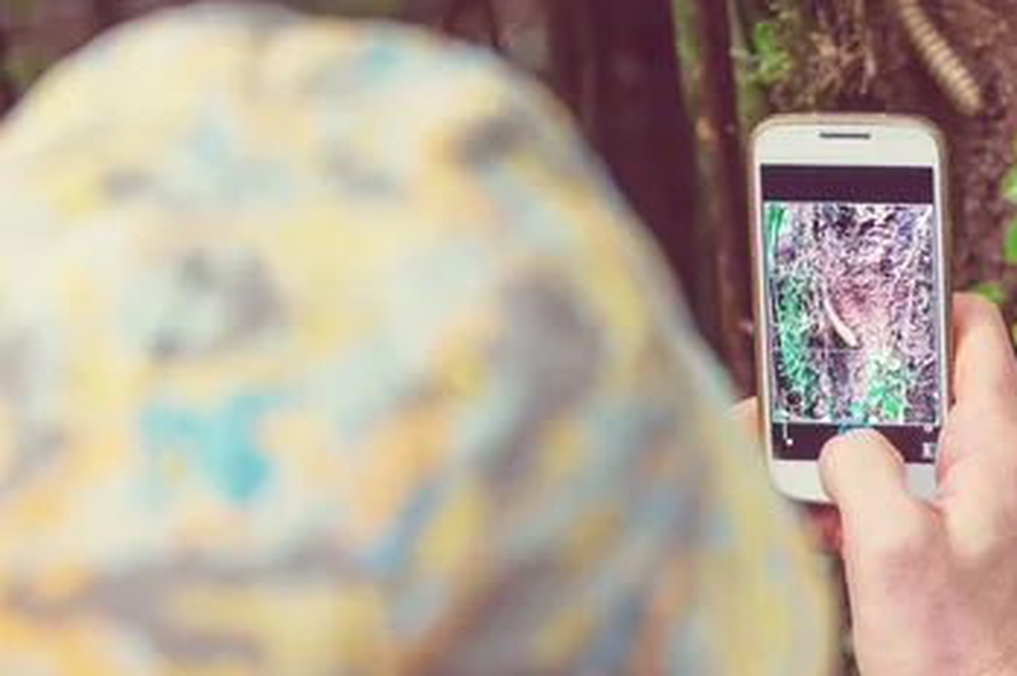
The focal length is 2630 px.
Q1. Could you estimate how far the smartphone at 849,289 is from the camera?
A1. 38.0 inches.

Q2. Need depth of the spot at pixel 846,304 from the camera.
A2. 38.0 inches.

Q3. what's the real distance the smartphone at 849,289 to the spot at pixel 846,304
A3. 0.2 inches.

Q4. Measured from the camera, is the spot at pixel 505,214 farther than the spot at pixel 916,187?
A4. No.

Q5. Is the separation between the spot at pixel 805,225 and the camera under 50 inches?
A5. Yes.

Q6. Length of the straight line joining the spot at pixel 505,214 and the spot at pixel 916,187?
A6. 12.8 inches.

